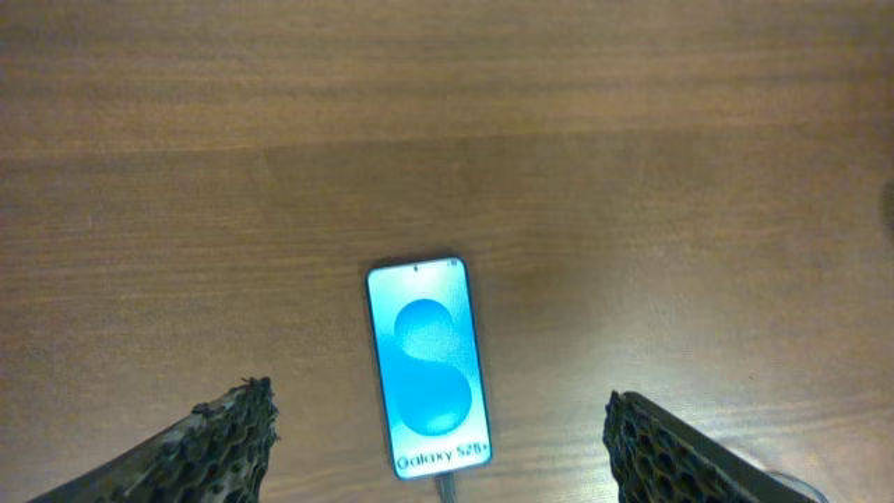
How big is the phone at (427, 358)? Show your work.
Actual size ≈ 15.5 cm
Endpoints: (414, 263), (444, 470)
Size in pixels = √((444 − 414)² + (470 − 263)²) = 209 px
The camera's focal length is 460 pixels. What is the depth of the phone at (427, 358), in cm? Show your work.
Depth = focal length × actual size ÷ size in pixels = 460 × 15.5 ÷ 209 = 34.1 cm
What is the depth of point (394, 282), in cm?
33.2
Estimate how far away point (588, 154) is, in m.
0.369
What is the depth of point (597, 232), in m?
0.368
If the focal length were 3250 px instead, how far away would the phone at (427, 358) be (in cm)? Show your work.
Depth = focal length × actual size ÷ size in pixels = 3250 × 15.5 ÷ 209 = 241.0 cm
